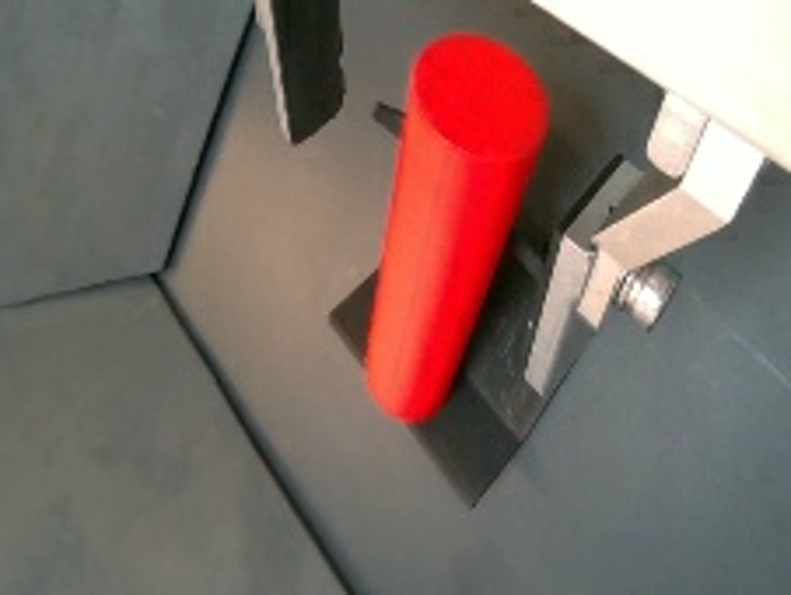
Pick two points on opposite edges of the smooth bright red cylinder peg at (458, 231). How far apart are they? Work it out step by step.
Actual span ≈ 4.5 cm
Edges: (391, 220), (505, 239)
Span in the image = √((505 - 391)² + (239 - 220)²) = 116 px
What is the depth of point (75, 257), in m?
0.453
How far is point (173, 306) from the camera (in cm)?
46.9
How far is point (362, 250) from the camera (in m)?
0.360
